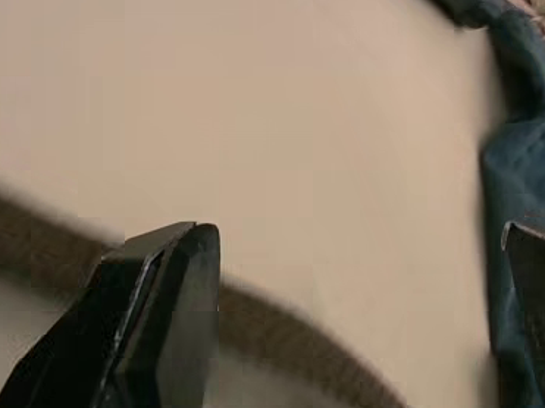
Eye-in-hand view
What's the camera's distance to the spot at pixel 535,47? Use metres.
Looks like 0.436 m.

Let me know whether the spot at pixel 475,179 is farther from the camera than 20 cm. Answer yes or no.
yes

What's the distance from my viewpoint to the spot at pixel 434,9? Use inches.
About 15.7 in.

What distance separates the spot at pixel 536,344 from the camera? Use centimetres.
Its depth is about 8.4 cm.

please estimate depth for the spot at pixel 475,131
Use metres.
It's 0.338 m away.

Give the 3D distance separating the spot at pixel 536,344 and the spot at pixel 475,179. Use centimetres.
roughly 23.3 cm

